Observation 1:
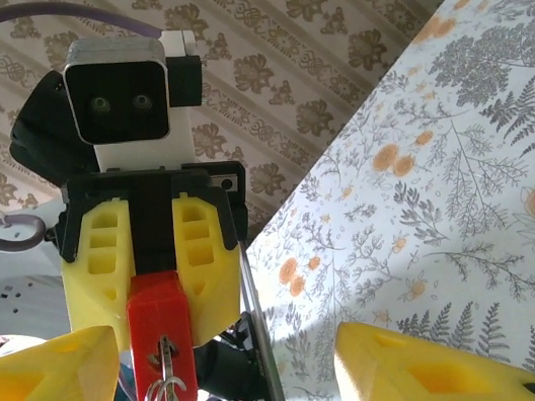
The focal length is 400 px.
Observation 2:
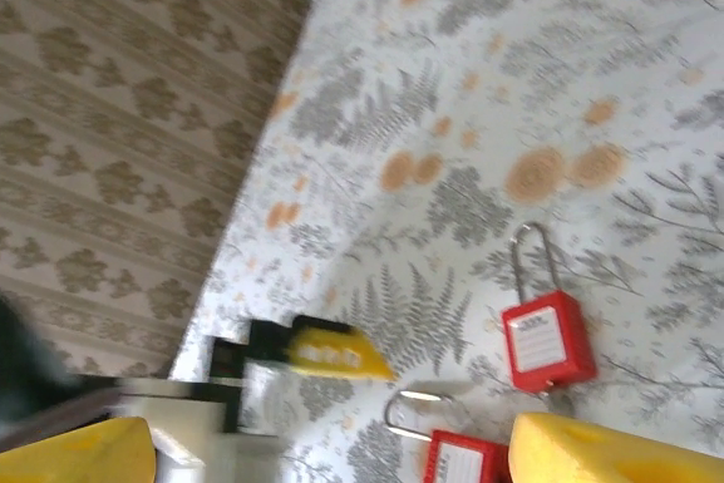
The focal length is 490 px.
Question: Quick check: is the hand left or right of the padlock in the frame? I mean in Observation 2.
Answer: Left.

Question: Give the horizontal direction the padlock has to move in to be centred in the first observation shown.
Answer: Right.

